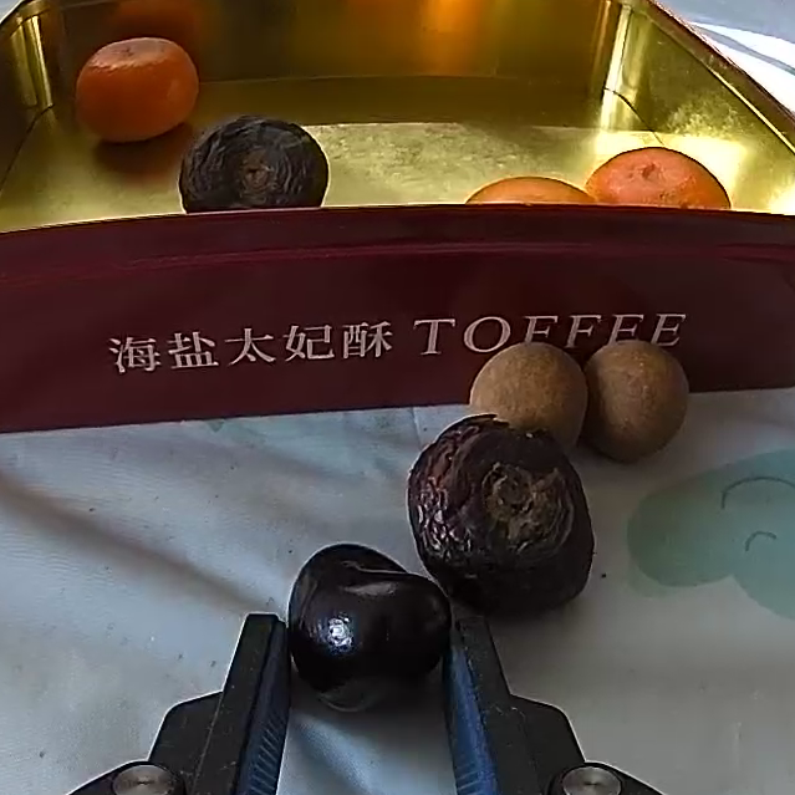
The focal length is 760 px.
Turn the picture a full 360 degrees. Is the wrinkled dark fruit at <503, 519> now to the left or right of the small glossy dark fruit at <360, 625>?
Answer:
right
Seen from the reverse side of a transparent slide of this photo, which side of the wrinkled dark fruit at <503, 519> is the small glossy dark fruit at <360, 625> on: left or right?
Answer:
right
